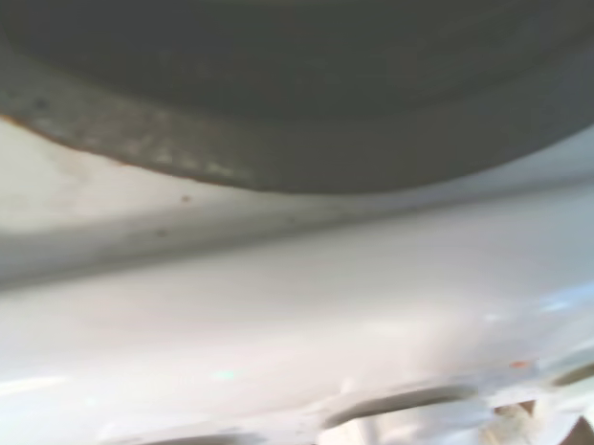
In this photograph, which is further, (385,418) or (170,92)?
(385,418)

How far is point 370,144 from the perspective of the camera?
0.11m

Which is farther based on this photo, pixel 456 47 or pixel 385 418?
pixel 385 418

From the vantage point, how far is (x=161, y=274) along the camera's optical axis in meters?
0.10

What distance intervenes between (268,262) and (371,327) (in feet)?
0.08

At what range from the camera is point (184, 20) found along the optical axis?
0.12 m

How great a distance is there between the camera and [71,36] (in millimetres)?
111

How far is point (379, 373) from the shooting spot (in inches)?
4.65

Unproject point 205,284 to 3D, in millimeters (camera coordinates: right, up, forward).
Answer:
(-17, -11, 105)

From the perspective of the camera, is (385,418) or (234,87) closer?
(234,87)

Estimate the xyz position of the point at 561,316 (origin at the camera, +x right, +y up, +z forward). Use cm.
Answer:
(5.2, -1.9, 11.4)

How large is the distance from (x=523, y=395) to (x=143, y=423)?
11.7cm

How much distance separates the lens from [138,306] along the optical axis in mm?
104

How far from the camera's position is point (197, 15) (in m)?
0.12

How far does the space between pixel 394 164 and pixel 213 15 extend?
0.05 metres

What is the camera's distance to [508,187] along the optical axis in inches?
4.54

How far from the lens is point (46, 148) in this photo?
4.49 inches

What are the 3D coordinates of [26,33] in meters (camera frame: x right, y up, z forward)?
(-0.051, 0.036, 0.110)

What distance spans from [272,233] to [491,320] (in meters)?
0.05
